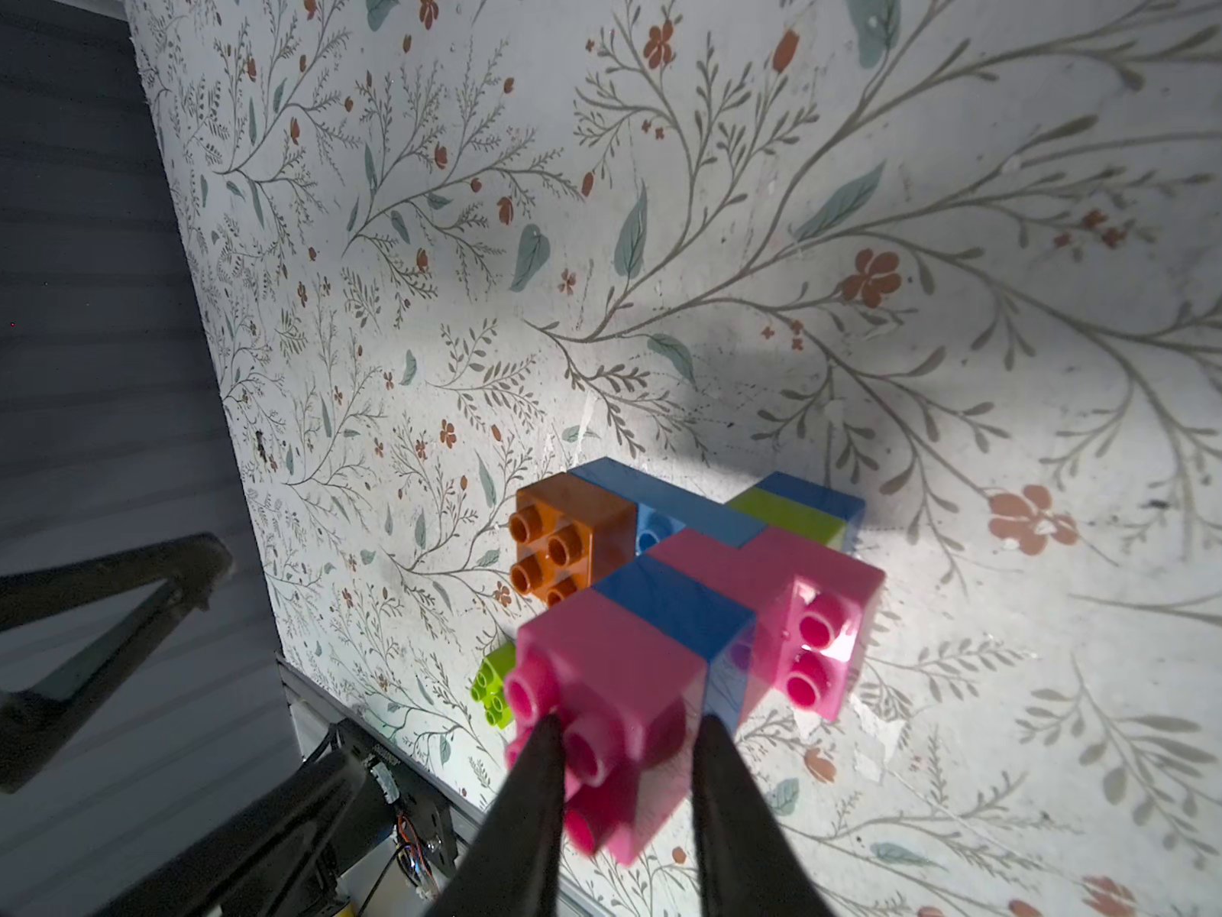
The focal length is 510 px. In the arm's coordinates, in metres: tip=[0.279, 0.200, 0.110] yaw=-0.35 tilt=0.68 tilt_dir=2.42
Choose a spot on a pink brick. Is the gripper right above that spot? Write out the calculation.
Pink brick: at (600, 675)
Spot straight below the gripper: (640, 741)
Offset right in the image: about -0.005 m
Offset up in the image: about 0.015 m
Image right, in the arm's axes = (cos(yaw), sin(yaw)) = (cos(-0.35), sin(-0.35)) = (0.939, -0.343)
Image up, in the arm's axes = (-sin(yaw), cos(yaw)) = (0.343, 0.939)
Move = offset right * image right + offset up * image up = -0.005 * (0.939, -0.343) + 0.015 * (0.343, 0.939) = (0.000, 0.016) m
Target = tip + move = (0.279, 0.200) + (0.000, 0.016) = (0.279, 0.216) m
Length of the move = sqrt(0.000^2 + 0.016^2) = 0.016 m
Lined up (within 0.02 m)? 0.016 < 0.02, so yes
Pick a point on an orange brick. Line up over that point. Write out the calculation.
Orange brick: at (567, 540)
Spot straight below the gripper: (640, 741)
Offset right in the image: about -0.046 m
Offset up in the image: about 0.017 m
Image right, in the arm's axes = (cos(yaw), sin(yaw)) = (cos(-0.35), sin(-0.35)) = (0.939, -0.343)
Image up, in the arm's axes = (-sin(yaw), cos(yaw)) = (0.343, 0.939)
Move = offset right * image right + offset up * image up = -0.046 * (0.939, -0.343) + 0.017 * (0.343, 0.939) = (-0.037, 0.032) m
Target = tip + move = (0.279, 0.200) + (-0.037, 0.032) = (0.242, 0.232) m
Length of the move = sqrt((-0.037)^2 + 0.032^2) = 0.049 m
Lined up to begin with (within 0.02 m)? 0.049 >= 0.02, so no
